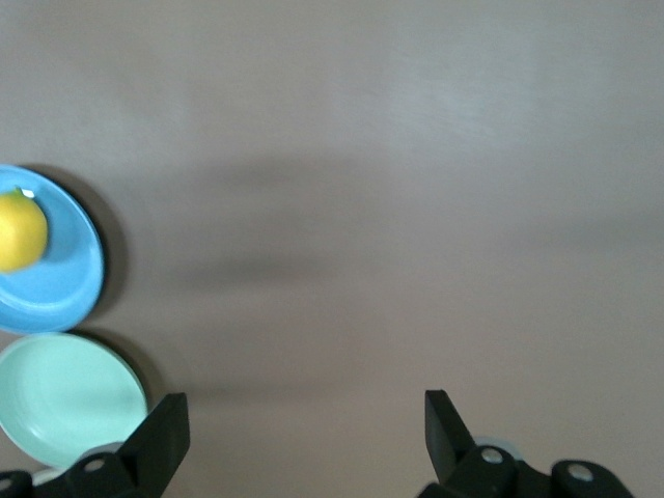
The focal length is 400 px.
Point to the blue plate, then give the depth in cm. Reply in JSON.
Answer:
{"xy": [63, 281], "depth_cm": 45.3}

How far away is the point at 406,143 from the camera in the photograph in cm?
40.5

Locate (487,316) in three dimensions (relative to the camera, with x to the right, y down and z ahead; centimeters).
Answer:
(17.1, 7.4, 44.8)

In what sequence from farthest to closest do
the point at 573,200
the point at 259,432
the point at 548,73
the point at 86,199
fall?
the point at 259,432, the point at 86,199, the point at 573,200, the point at 548,73

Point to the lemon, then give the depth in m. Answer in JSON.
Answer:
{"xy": [19, 229], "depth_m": 0.398}

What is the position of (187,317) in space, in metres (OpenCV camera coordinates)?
(-0.174, 0.080, 0.473)

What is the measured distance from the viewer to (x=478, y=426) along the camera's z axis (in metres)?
0.484

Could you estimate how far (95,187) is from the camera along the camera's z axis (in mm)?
437

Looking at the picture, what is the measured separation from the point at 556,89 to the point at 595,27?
5.9 cm

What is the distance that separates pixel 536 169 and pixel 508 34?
0.430 feet

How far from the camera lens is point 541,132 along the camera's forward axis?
394 millimetres

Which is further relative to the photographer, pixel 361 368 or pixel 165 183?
pixel 361 368

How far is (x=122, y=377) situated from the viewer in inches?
18.65

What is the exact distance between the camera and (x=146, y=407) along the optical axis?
48.3cm

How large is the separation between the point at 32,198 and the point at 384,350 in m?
0.422

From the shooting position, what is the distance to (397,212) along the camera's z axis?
424 millimetres

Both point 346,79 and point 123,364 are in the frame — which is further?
point 123,364

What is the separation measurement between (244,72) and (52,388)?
1.440 feet

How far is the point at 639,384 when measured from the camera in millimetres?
459
